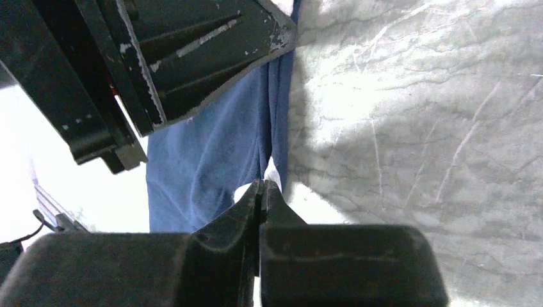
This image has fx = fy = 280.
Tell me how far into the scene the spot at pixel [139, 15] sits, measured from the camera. 8.4 centimetres from the camera.
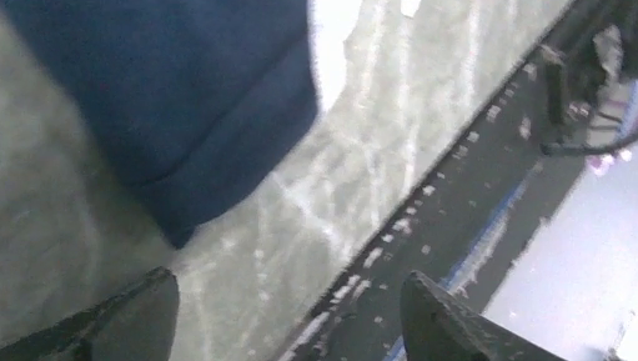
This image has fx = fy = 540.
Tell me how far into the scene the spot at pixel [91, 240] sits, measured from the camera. 13.2 centimetres from the camera.
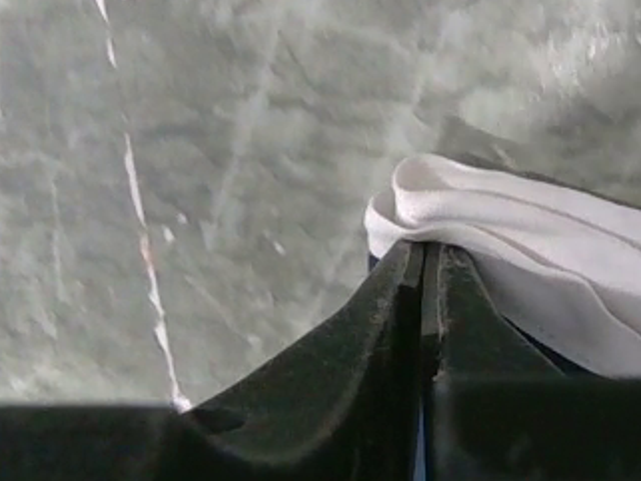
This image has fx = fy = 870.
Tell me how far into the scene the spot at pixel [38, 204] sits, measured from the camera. 24.2 centimetres from the camera.
